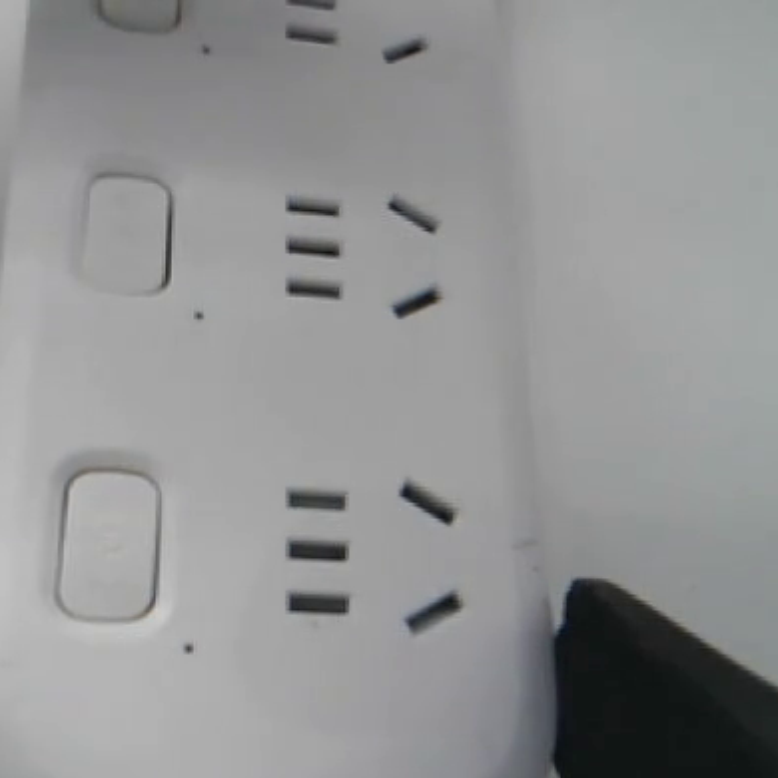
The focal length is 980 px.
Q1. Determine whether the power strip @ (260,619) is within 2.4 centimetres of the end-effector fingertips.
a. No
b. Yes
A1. b

